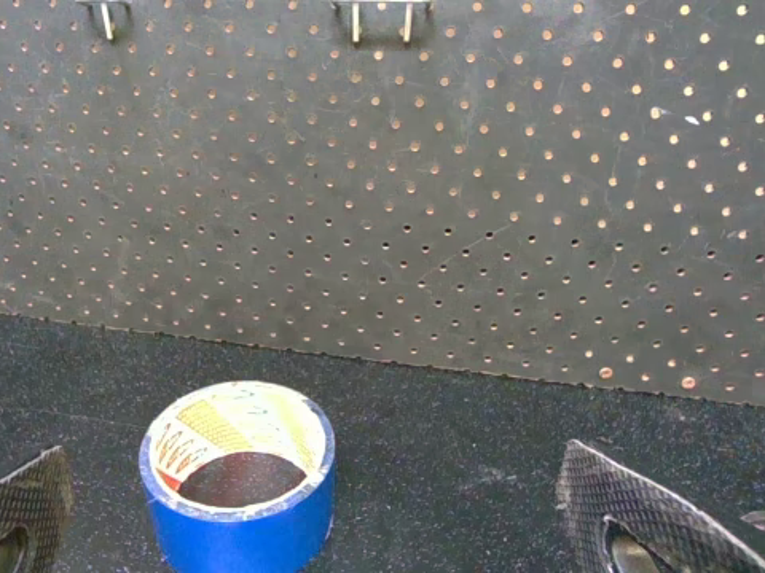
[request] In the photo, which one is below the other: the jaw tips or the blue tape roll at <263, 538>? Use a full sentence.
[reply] The blue tape roll at <263, 538> appears below the jaw tips in the photo.
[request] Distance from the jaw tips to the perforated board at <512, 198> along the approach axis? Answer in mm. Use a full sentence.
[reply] Only counting the approach direction, the perforated board at <512, 198> is forward of the fingertip plane by 235 mm.
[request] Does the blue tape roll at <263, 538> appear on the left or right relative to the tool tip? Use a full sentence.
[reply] In this image, the blue tape roll at <263, 538> sits on the gripper's left.
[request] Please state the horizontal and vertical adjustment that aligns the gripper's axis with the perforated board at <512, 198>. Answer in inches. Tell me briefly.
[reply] You'd move 4.5 in right and 1.0 in down.
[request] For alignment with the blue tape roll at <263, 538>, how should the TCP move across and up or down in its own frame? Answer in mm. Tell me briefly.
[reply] Shift 24 mm left and 126 mm down.
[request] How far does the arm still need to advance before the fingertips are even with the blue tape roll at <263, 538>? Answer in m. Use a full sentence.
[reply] Only counting the approach direction, the blue tape roll at <263, 538> is forward of the fingertip plane by 0.073 m.
